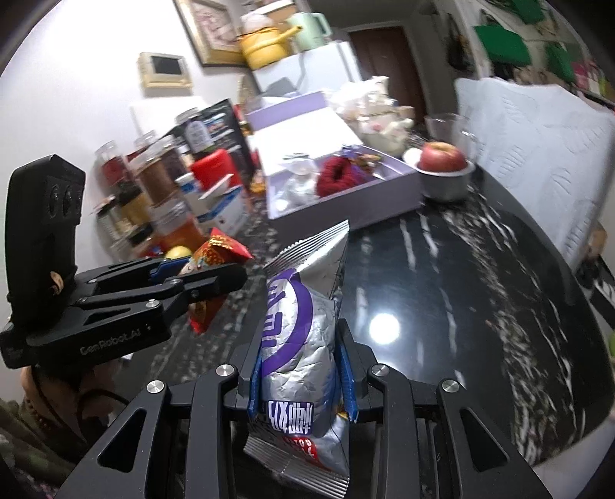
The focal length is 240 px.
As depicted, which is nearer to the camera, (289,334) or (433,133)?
(289,334)

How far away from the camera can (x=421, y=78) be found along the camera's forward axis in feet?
8.178

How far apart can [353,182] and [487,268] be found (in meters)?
0.244

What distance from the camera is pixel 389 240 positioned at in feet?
0.934

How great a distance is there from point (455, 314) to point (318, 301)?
6.14 inches

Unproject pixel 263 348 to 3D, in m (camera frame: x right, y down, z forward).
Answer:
(-0.016, 0.035, 0.090)

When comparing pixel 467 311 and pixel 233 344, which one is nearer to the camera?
pixel 467 311

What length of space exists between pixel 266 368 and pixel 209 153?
1.608 feet

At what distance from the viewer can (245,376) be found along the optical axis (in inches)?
2.93

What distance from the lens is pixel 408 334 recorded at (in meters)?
0.183

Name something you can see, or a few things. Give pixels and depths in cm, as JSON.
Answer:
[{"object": "crinkled silver-and-purple foil snack bag", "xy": [298, 334], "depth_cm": 8.7}, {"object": "black marbled counter", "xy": [461, 307], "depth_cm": 17.9}]

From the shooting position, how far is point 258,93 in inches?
43.15

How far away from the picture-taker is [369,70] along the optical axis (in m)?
2.694

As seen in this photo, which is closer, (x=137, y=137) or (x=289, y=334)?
(x=289, y=334)

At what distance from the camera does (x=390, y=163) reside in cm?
36.9

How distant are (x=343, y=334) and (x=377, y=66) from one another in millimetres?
4122

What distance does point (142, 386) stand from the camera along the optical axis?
222 millimetres

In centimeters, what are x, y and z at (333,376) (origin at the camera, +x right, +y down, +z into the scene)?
(1.2, 4.4, 8.3)
